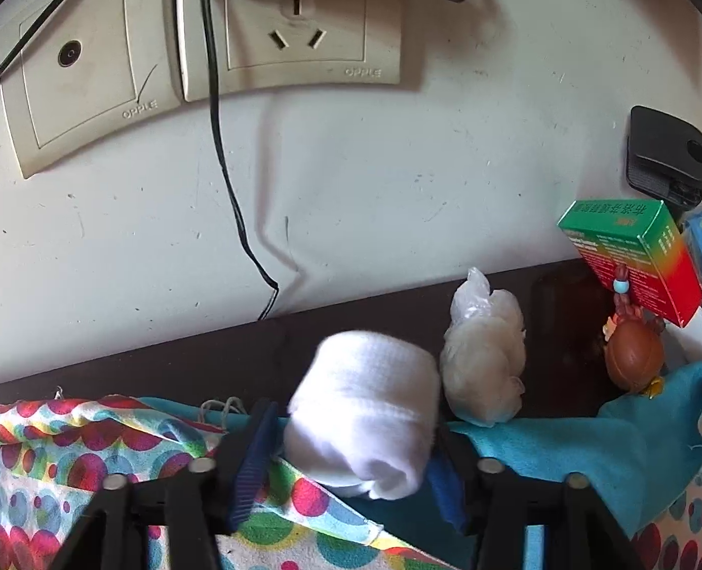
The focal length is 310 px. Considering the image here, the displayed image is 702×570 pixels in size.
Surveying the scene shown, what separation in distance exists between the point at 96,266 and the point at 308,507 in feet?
0.495

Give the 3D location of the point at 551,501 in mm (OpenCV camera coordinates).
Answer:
(53, 54, 53)

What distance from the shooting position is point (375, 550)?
0.084 metres

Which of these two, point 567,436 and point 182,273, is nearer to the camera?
point 567,436

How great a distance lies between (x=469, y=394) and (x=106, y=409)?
0.139 m

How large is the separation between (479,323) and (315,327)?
0.288 feet

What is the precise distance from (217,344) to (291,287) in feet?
0.175

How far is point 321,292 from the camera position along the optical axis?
181 millimetres

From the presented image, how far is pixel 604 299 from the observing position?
19.0 centimetres

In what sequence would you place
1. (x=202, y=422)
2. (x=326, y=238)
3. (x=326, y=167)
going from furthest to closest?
(x=326, y=238) > (x=326, y=167) > (x=202, y=422)

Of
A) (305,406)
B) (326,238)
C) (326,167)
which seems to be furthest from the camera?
(326,238)

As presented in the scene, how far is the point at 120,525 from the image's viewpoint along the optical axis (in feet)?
0.126

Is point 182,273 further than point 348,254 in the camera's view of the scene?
No

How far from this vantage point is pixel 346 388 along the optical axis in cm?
7.8

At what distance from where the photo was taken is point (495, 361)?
0.107m

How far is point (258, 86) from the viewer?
0.096 metres

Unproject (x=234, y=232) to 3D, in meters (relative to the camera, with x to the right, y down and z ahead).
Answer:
(-0.055, -0.026, 0.140)

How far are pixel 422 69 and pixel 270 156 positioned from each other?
0.259 ft

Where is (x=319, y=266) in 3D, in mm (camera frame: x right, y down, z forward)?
(-17, -10, 169)

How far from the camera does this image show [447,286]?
196 mm

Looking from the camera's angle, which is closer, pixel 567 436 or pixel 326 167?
pixel 567 436

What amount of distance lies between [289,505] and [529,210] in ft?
0.727

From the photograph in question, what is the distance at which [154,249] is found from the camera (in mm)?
129
